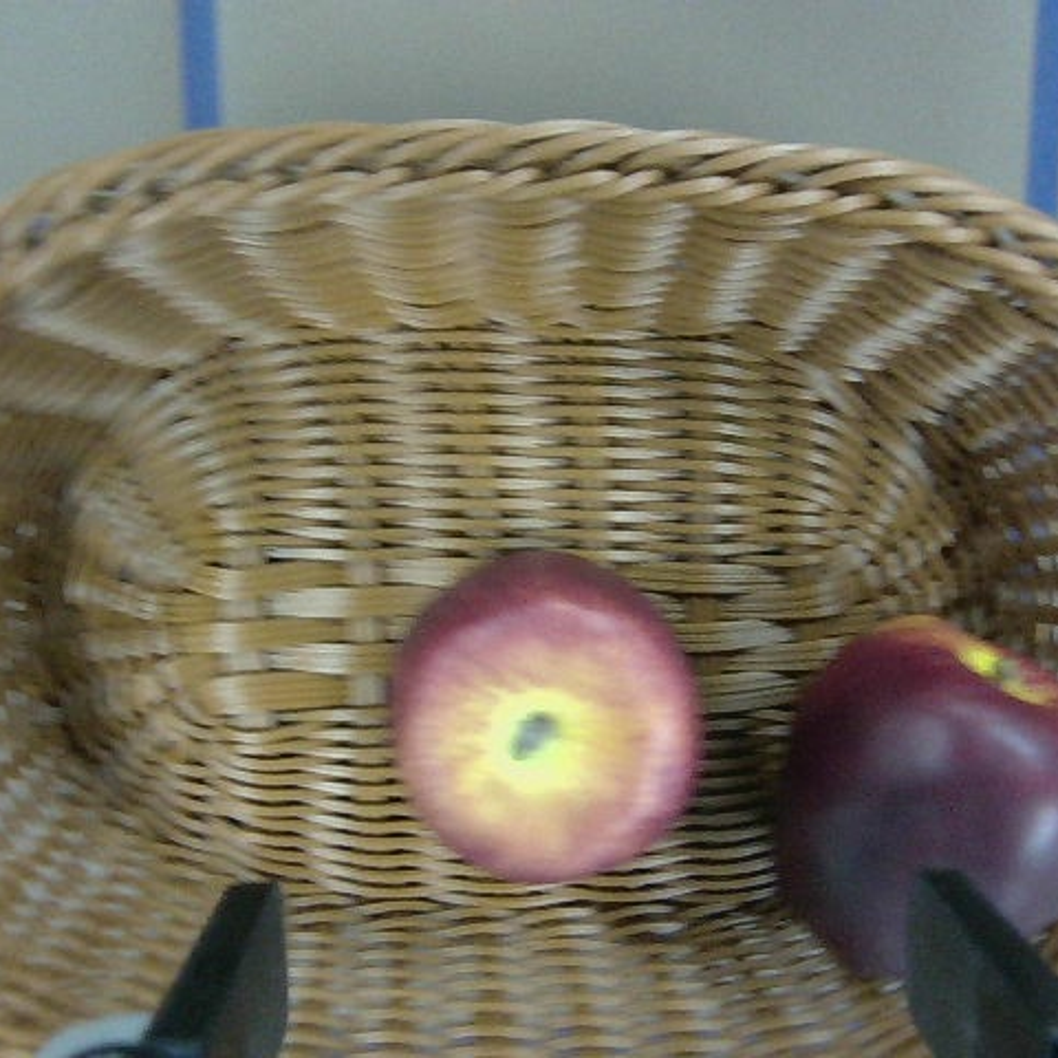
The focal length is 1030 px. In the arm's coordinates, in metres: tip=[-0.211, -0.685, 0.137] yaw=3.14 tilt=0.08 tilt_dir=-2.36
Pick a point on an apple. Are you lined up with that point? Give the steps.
Apple: pixel (545, 704)
Spot straight below the gripper: (551, 775)
Gap right in the picture ≈ -0.001 m
Gap up in the picture ≈ 0.016 m
Picture right, in the arm's axes = (cos(yaw), sin(yaw)) = (cos(3.14), sin(3.14)) = (-1.000, 0.002)
Picture up, in the arm's axes = (-sin(yaw), cos(yaw)) = (-0.002, -1.000)
Move = gap right × picture right + gap up × picture up = -0.001 × (-1.000, 0.002) + 0.016 × (-0.002, -1.000) = (0.001, -0.016) m
New position = tip + move = (-0.211, -0.685) + (0.001, -0.016) = (-0.210, -0.701) m
Distance to move = √(0.001² + (-0.016)²) = 0.016 m
Lined up (within 0.02 m)? 0.016 < 0.02, so yes
